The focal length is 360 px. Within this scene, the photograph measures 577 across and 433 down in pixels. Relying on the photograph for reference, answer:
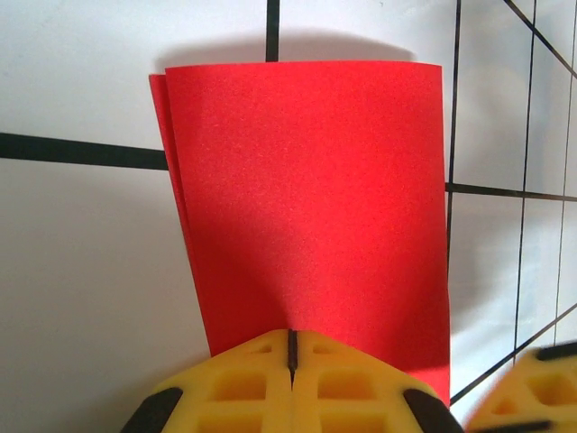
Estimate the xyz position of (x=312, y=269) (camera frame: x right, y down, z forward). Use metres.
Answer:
(0.007, 0.013, 0.095)

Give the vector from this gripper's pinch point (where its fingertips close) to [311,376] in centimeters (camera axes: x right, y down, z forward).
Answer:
(0.3, -0.4, -2.5)

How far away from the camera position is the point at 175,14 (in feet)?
0.236

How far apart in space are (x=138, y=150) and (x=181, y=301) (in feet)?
0.107

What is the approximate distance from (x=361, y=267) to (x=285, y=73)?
0.058 m

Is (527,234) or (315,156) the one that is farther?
(527,234)

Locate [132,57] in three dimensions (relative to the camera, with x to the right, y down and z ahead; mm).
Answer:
(-29, -31, 67)

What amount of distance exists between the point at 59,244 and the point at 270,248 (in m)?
0.044

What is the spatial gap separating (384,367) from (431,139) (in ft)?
0.238

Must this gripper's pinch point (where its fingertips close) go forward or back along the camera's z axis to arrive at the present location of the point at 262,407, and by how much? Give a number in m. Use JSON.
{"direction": "back", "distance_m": 0.035}

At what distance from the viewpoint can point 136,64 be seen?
0.068 meters

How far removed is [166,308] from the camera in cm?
7.4

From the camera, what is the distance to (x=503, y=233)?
199mm

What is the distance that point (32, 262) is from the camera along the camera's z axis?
2.31 inches

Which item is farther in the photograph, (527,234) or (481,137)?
(527,234)

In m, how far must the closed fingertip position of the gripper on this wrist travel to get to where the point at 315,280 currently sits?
0.019

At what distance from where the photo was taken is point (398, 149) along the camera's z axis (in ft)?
0.345

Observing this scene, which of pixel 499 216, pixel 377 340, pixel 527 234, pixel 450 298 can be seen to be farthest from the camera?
pixel 527 234

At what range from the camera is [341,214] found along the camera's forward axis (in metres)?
0.099

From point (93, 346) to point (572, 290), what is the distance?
1.293 ft

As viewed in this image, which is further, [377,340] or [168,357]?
[377,340]

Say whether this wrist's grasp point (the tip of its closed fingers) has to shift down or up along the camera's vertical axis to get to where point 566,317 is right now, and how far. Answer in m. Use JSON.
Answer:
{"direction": "down", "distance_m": 0.053}

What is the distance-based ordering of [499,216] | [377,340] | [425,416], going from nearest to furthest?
[425,416] → [377,340] → [499,216]

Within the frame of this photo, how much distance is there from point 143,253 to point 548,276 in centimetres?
30.2

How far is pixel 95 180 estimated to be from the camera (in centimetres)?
6.4

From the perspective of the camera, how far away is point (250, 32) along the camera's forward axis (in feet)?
0.274

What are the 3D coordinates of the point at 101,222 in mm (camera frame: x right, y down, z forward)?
(-34, 1, 65)
